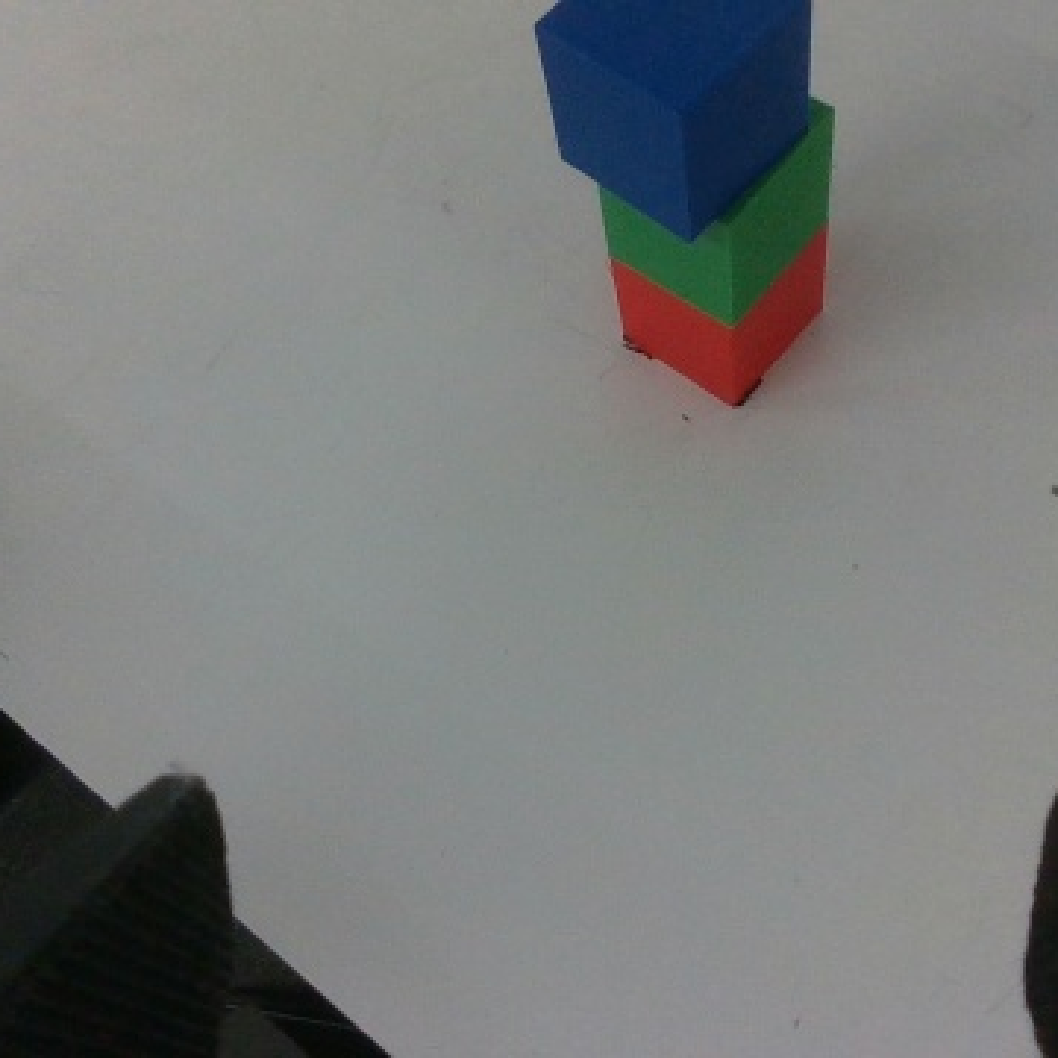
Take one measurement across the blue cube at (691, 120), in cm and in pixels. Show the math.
Actual span ≈ 6.9 cm
Edge pixels: (556, 120), (806, 120)
Span in pixels = 806 − 556 = 250 px
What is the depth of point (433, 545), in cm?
45.4
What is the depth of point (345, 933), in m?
0.404
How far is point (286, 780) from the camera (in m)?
0.428
